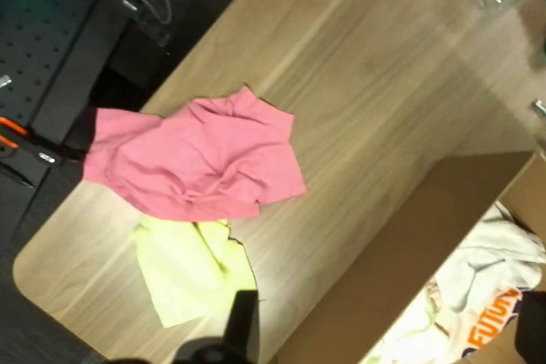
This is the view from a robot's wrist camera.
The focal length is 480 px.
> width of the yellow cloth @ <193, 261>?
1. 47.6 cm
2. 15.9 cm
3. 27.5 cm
2.
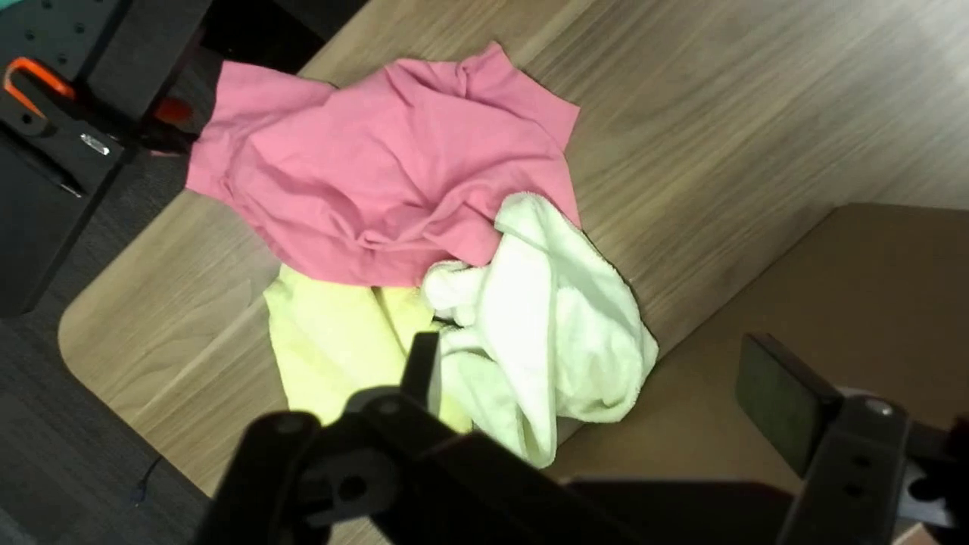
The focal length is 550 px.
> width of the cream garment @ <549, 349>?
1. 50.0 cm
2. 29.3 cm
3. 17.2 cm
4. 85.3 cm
3.
